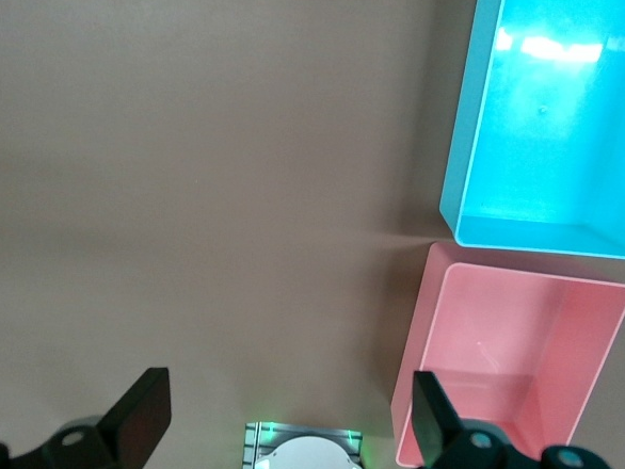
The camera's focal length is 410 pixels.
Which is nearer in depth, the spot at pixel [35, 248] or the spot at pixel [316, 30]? the spot at pixel [316, 30]
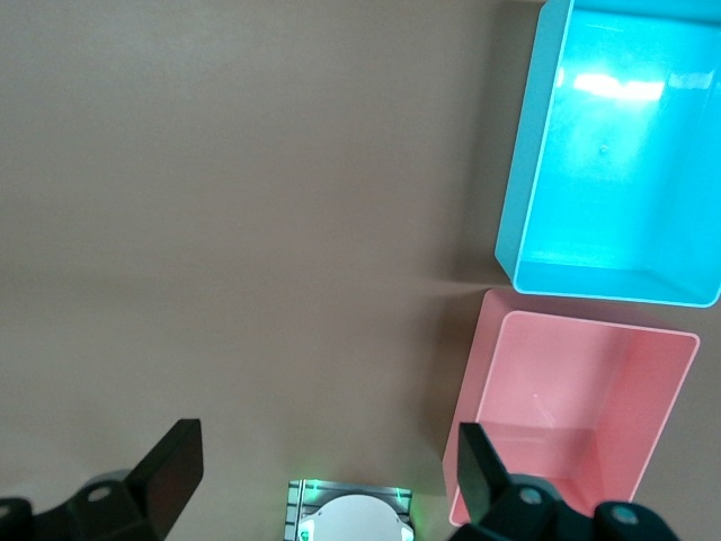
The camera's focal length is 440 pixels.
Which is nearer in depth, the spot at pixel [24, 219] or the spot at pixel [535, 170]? the spot at pixel [535, 170]
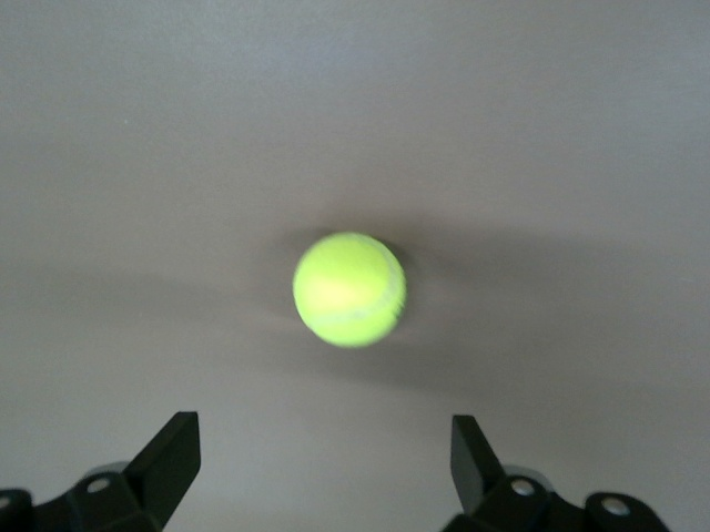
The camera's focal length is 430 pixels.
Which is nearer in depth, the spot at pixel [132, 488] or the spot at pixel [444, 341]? the spot at pixel [132, 488]
